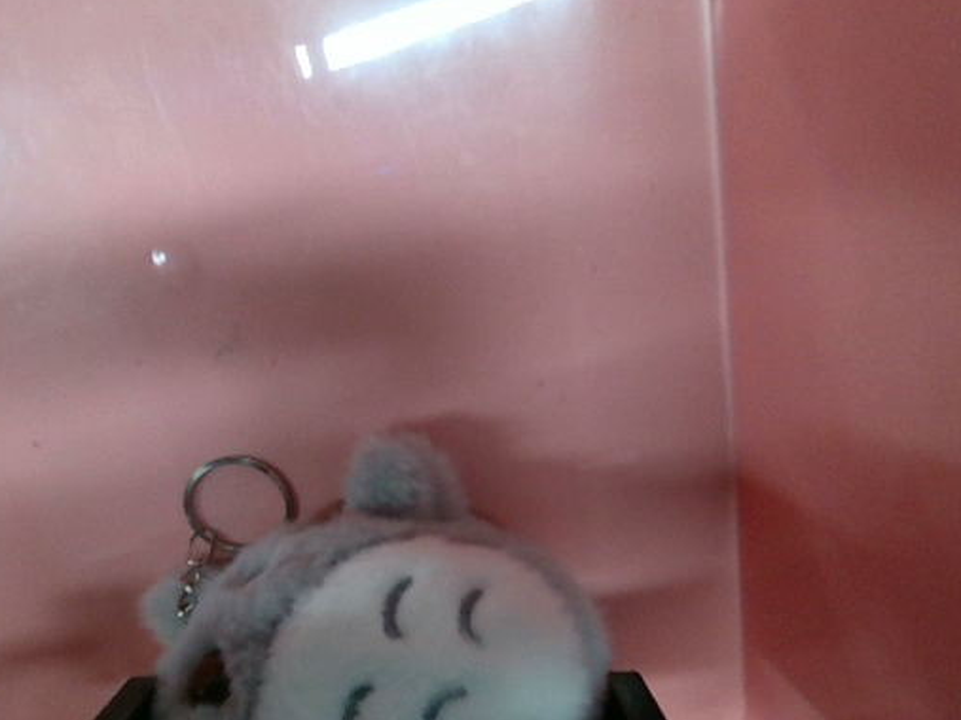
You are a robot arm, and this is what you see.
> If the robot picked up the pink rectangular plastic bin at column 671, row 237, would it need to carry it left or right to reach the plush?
left
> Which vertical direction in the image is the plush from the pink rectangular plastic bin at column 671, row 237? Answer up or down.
down
